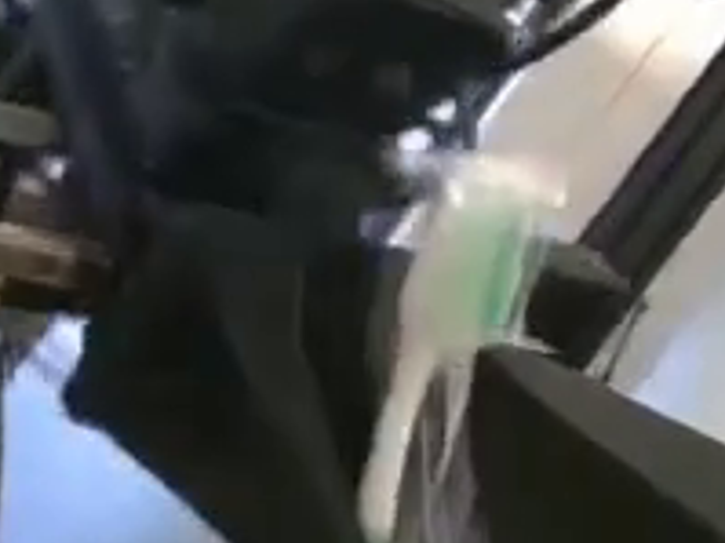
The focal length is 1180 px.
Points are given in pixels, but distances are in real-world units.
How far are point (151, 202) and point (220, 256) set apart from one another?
20 mm

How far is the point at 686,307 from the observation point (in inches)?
171.47

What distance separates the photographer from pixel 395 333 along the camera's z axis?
0.215 meters

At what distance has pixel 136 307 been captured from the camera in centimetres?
22.6

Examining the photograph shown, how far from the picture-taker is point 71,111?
0.279 m

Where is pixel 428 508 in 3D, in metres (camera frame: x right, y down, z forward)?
(0.010, 0.040, 0.210)

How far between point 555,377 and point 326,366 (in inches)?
5.39

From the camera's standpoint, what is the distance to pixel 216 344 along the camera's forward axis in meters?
0.223

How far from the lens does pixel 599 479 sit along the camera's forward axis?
8.8cm

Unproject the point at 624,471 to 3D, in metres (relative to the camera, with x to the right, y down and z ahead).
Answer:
(0.017, 0.013, 0.085)

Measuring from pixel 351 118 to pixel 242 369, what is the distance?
6.8 cm

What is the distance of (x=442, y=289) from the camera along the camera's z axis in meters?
0.208

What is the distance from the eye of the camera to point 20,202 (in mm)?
227

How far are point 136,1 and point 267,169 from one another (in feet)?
0.240

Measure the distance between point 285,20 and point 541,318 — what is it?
0.340 feet

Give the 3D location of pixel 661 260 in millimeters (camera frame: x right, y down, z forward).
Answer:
(153, -7, 661)

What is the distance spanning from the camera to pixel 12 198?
226 millimetres
